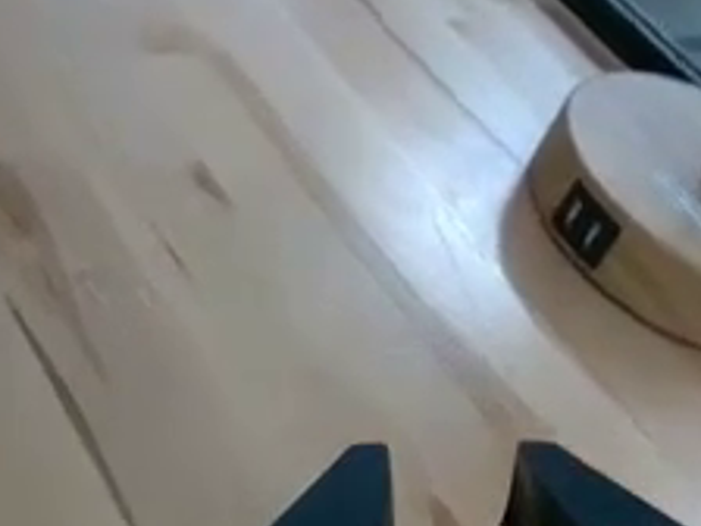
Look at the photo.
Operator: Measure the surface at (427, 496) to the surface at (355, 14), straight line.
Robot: 259 mm.
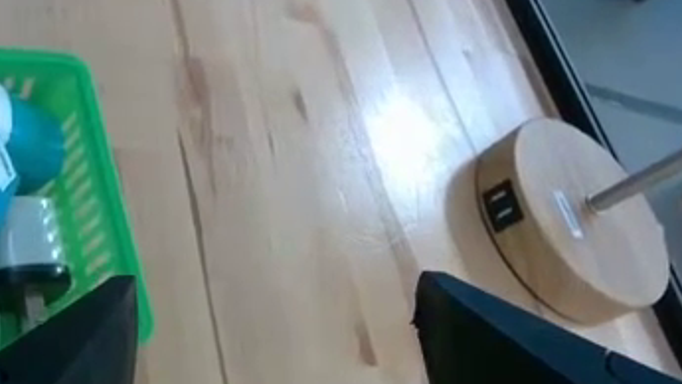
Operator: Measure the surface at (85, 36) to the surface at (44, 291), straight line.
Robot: 152 mm.
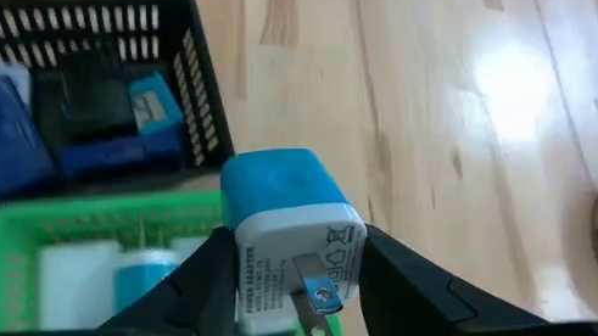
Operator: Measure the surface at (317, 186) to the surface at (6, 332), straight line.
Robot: 76 mm.
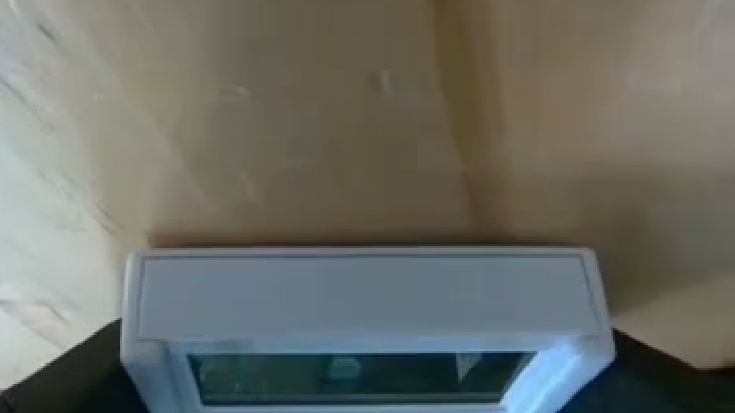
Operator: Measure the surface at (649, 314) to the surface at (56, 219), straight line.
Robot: 91 mm.
